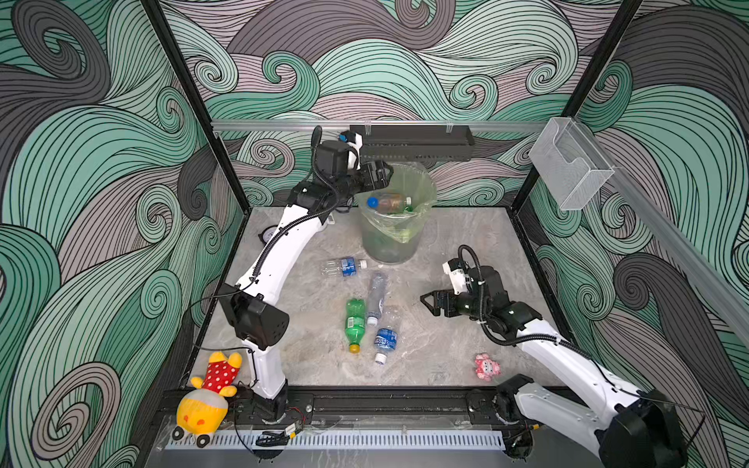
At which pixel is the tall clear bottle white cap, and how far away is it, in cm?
(379, 283), 98.3 cm
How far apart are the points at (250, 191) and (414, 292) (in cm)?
80.8
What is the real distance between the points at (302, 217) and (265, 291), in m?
0.141
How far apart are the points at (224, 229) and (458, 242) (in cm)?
91.7
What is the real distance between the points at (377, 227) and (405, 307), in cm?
28.8
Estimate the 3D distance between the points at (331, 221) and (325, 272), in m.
0.253
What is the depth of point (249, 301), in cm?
53.0
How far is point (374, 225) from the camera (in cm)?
87.9
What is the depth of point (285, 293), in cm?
97.0
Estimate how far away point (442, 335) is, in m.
0.882
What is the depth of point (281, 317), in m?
0.511
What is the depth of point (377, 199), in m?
0.840
